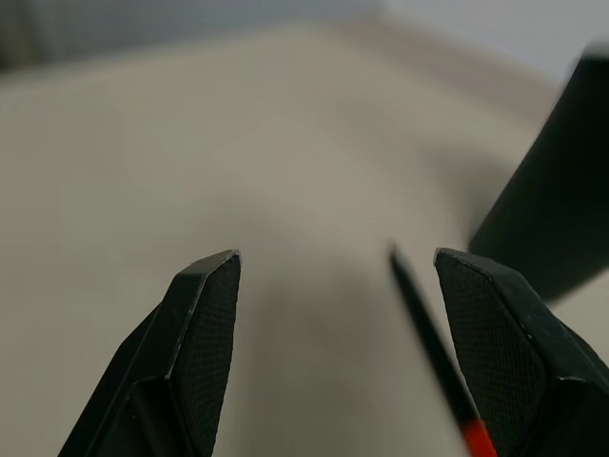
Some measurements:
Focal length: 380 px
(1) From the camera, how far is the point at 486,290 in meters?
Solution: ~0.075 m.
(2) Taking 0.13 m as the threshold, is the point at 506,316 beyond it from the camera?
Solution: No.
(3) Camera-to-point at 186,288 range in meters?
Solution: ~0.072 m.
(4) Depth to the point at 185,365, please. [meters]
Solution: ~0.062 m.
